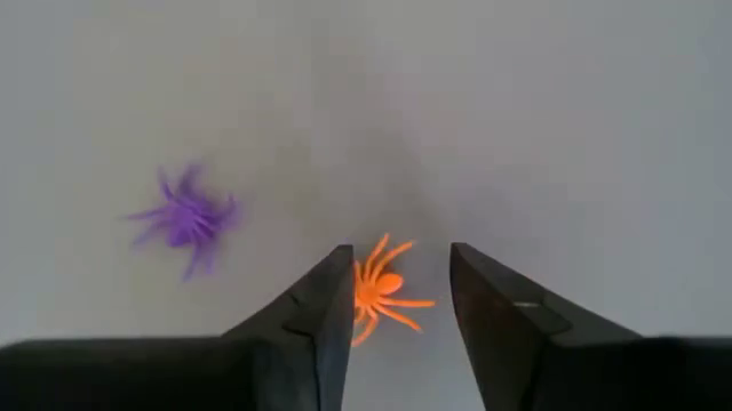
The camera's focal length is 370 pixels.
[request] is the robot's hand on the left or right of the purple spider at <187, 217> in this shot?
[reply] Right
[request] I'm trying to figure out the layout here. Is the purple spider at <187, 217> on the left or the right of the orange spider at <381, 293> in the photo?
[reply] Left
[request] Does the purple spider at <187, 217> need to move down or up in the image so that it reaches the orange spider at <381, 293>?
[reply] Down
